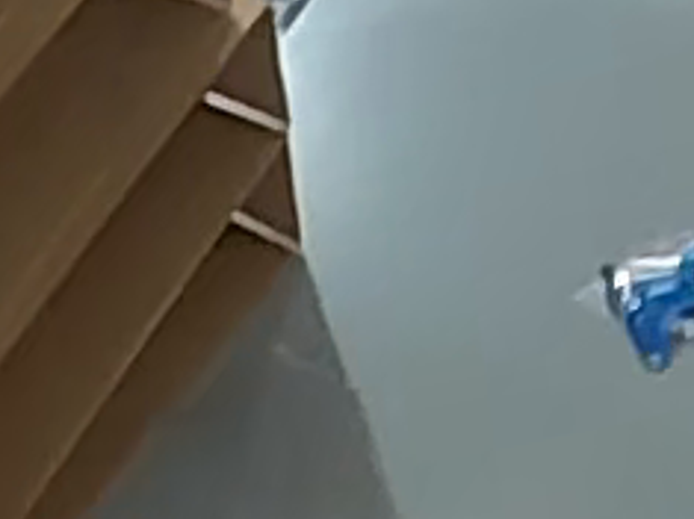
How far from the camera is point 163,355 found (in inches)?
29.71

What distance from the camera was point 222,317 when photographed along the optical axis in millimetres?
777

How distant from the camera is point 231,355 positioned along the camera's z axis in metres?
0.76

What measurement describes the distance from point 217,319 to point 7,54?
0.26 m

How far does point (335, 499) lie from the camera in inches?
28.22

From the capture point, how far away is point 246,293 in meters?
0.78

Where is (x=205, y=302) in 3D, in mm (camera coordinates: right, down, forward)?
(-64, 20, 769)

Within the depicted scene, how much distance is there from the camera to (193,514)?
712 millimetres

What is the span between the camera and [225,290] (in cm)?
77.6

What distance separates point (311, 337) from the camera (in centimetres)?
77.1

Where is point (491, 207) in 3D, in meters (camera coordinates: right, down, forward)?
(0.090, -0.032, 1.028)

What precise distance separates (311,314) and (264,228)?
0.04 m

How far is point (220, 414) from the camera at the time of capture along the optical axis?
737mm

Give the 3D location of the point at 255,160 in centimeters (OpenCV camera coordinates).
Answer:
(-3.8, -4.2, 70.9)
